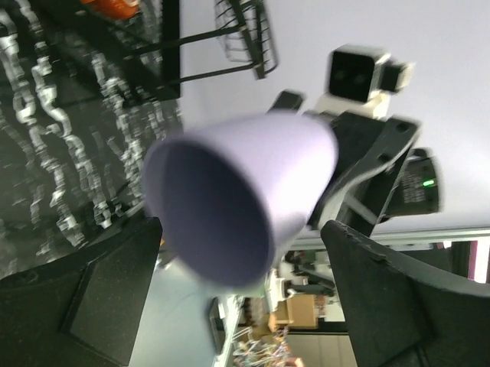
Report the depth value at the rack at (243,30). (Unit: metres) Leave out the unit. 0.417
